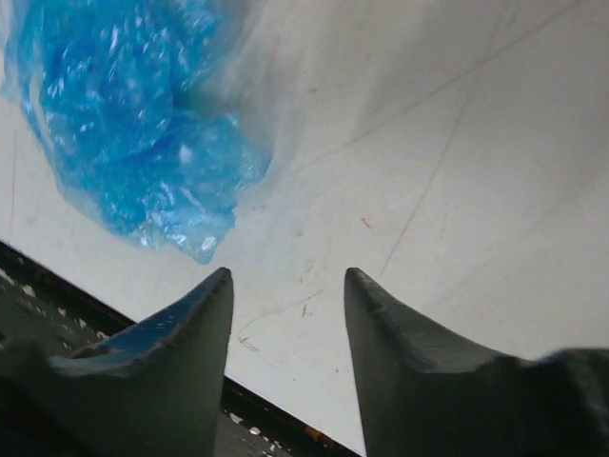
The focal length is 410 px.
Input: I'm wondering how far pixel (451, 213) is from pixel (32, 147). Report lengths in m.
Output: About 0.265 m.
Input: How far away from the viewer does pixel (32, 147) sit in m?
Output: About 0.266 m.
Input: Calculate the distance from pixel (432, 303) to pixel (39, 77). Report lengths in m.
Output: About 0.251 m.
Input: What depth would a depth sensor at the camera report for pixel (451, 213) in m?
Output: About 0.202 m.
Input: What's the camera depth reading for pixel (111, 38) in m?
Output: About 0.209 m.
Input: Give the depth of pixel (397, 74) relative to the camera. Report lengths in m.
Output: About 0.208 m.
